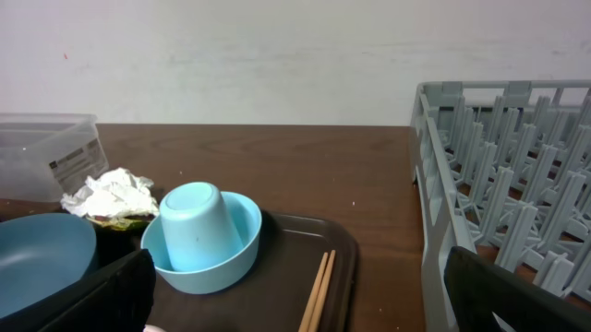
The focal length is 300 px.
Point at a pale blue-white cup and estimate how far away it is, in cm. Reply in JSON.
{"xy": [201, 238], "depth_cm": 26.4}
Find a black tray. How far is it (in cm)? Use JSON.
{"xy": [259, 304], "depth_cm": 27.4}
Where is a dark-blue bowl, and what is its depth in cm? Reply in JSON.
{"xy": [48, 241], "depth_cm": 34.5}
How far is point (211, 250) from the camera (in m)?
0.270
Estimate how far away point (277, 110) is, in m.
0.636
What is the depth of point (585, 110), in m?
0.403
